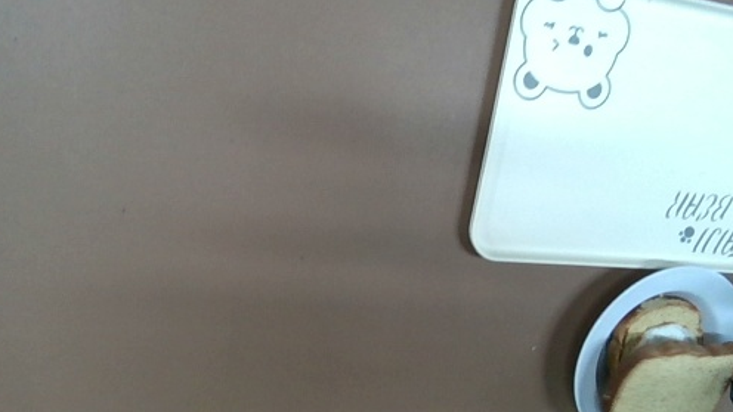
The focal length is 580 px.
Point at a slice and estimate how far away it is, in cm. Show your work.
Location: (670, 383)
Opposite edges: (610, 387), (725, 390)
Size in the image = sqrt((725 - 610)**2 + (390 - 387)**2) = 115 px
True size ~ 11.7 cm
Depth = focal length * true size / size in the image = 580 * 11.7 / 115 = 59.0 cm
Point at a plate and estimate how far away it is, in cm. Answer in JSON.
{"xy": [699, 285], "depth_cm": 61.0}
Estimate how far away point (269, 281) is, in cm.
52.0
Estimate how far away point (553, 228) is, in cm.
57.6
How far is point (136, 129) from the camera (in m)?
0.454
